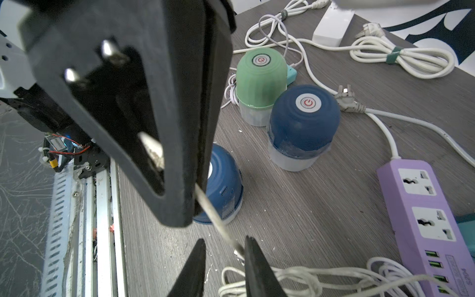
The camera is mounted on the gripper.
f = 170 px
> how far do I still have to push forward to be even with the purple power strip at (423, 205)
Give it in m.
Still 0.095 m.
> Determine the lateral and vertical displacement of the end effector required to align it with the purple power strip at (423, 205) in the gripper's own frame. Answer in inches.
Go 9.5 in to the right and 2.4 in down.
